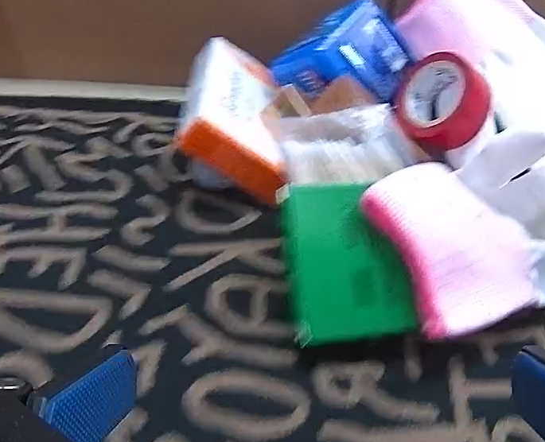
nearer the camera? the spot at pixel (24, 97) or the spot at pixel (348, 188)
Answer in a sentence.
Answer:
I'd say the spot at pixel (348, 188).
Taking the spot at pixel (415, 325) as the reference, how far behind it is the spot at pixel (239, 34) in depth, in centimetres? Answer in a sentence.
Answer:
The spot at pixel (239, 34) is farther by 17.4 cm.
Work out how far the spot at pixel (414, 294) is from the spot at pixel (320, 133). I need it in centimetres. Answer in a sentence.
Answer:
It's about 8.8 cm.
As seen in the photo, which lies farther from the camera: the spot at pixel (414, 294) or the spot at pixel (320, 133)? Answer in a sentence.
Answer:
I think the spot at pixel (320, 133).
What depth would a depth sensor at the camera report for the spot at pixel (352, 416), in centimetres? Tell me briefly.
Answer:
Around 20.6 cm.
